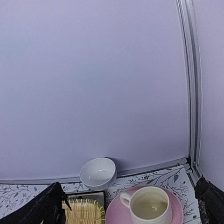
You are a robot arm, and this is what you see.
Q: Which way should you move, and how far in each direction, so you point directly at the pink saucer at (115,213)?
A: About 3.3 centimetres to the left and 31.0 centimetres down.
